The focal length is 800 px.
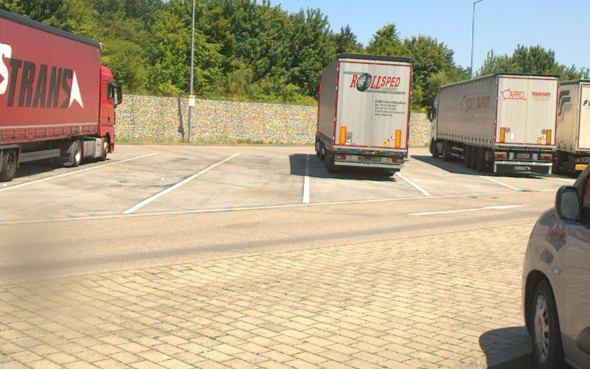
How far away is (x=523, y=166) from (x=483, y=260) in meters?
23.8

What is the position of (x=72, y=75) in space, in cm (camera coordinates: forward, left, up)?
(2494, 692, 325)

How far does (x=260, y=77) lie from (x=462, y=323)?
170 feet

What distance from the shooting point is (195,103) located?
158 ft

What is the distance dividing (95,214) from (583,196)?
470 inches

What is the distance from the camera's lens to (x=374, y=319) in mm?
6327

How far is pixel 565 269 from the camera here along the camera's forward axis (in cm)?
492

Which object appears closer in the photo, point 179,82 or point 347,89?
point 347,89

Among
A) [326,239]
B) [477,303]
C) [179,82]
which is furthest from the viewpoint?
[179,82]

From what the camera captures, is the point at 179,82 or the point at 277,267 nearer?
the point at 277,267

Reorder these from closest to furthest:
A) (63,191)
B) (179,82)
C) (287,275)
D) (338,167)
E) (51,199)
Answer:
1. (287,275)
2. (51,199)
3. (63,191)
4. (338,167)
5. (179,82)

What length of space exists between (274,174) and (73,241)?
15.8m

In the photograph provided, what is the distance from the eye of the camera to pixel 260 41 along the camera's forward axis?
2249 inches

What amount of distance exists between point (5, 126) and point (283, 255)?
1292 cm

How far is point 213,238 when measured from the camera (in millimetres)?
11805

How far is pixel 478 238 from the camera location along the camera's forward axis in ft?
37.2

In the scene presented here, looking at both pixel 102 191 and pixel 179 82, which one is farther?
pixel 179 82

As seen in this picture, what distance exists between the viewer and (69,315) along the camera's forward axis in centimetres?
621

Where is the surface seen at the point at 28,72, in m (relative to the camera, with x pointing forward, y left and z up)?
(21.29, 7.08, 2.84)

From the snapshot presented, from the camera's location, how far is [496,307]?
690 centimetres

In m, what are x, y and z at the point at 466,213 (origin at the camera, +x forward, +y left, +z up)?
(16.39, -3.54, -0.57)

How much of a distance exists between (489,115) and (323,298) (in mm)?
27029

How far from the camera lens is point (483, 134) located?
3371 centimetres
